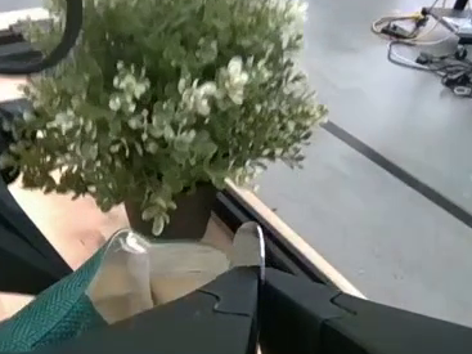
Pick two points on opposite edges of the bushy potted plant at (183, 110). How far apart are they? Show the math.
Actual span ≈ 17.3 cm
Edge pixels: (32, 110), (324, 110)
Span in the image = 324 - 32 = 292 px
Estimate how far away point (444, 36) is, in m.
3.193
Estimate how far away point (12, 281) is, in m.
0.156
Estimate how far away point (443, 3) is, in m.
3.456
